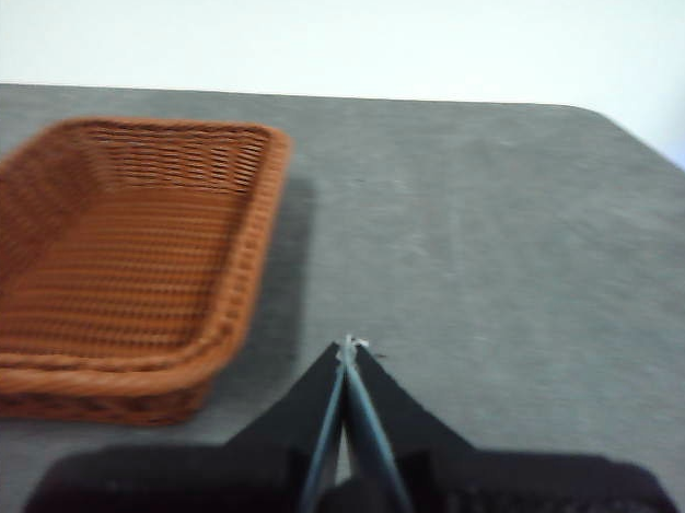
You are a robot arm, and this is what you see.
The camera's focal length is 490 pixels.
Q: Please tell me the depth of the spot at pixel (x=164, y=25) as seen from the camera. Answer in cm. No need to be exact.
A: It's roughly 65 cm from the lens.
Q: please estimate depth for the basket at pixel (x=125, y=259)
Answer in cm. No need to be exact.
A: I'd say 34 cm.
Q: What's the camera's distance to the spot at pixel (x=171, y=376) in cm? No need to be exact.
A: Roughly 19 cm.
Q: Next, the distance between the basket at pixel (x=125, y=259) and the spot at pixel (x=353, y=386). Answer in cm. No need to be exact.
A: Around 28 cm, point to point.
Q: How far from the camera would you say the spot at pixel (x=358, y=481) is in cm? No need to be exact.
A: Around 9 cm.
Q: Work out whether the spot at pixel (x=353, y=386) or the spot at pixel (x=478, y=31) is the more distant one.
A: I think the spot at pixel (x=478, y=31).
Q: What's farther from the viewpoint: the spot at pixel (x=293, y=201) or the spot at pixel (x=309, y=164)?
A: The spot at pixel (x=309, y=164) is the more distant one.
